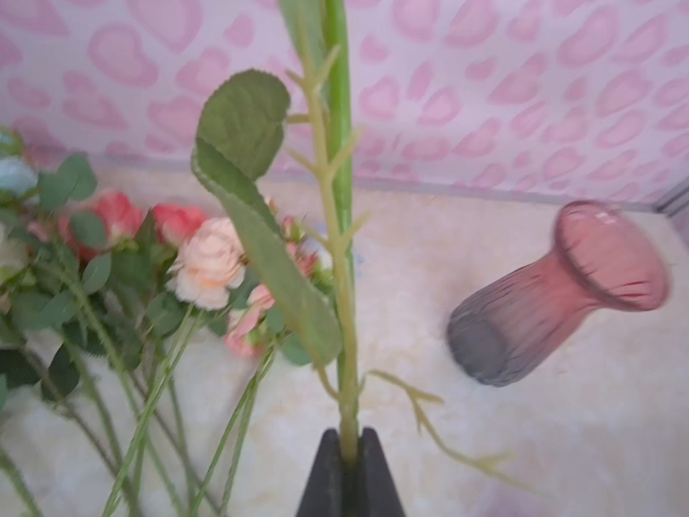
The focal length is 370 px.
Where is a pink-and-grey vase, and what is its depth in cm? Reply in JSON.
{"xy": [558, 298], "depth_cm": 32.1}
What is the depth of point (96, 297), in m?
0.365
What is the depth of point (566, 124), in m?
0.563
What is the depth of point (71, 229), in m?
0.373
